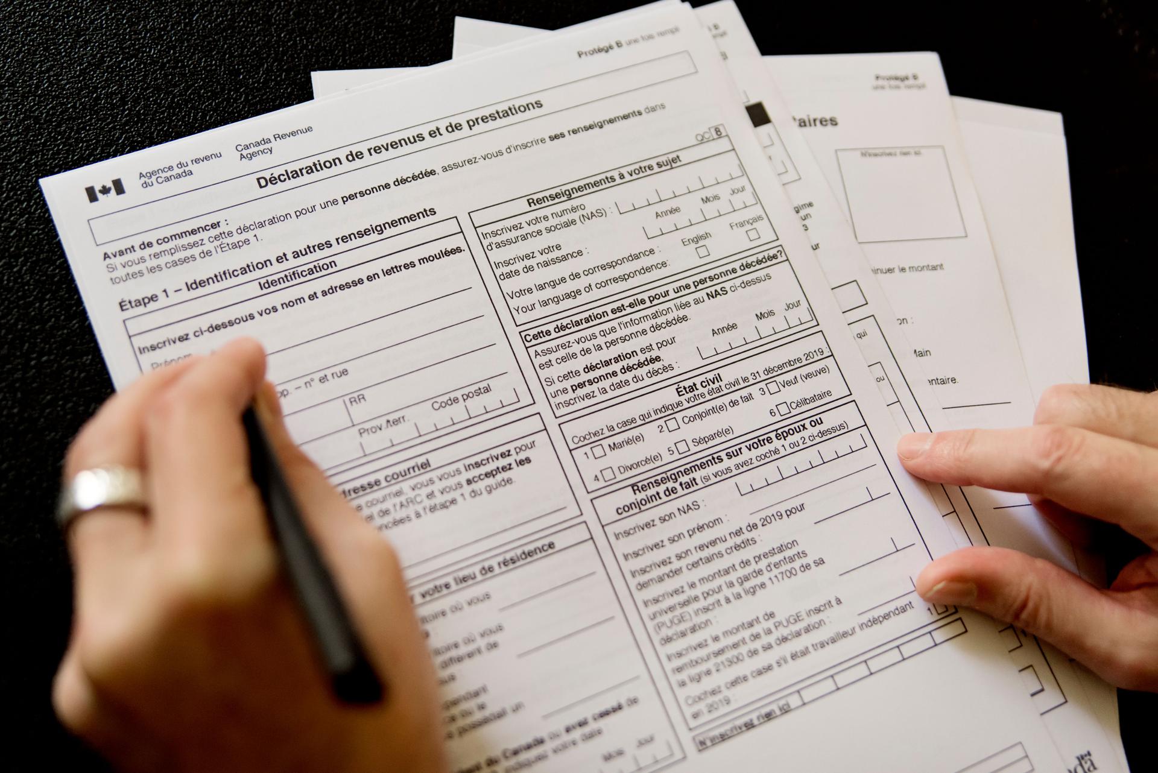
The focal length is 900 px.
What's the pen barrel @ x=310, y=577's width (cm)? Round it. Write numbers in words. one centimetre
